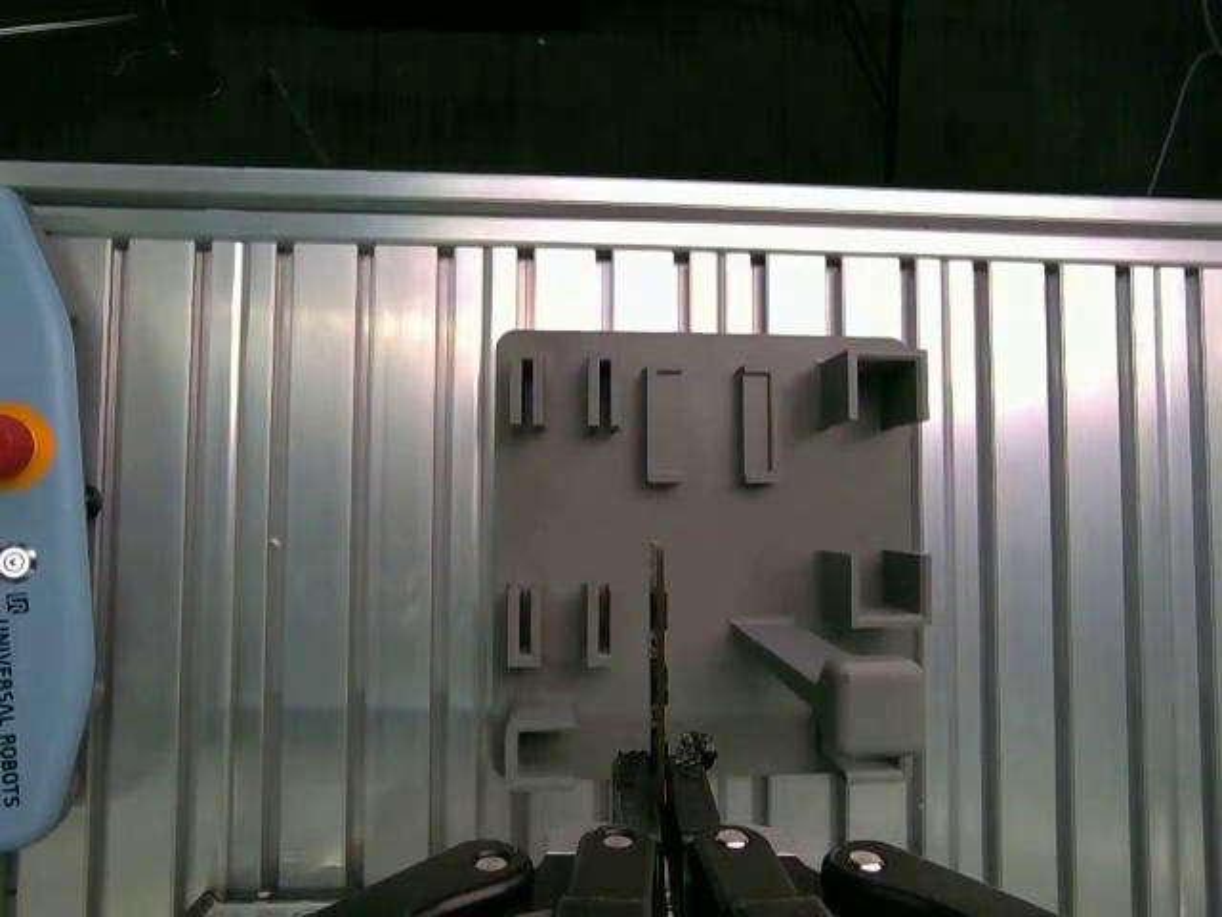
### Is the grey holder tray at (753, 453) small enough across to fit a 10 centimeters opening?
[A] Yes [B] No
[B] No

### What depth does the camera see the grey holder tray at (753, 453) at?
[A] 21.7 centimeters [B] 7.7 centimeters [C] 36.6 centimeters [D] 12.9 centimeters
[C] 36.6 centimeters

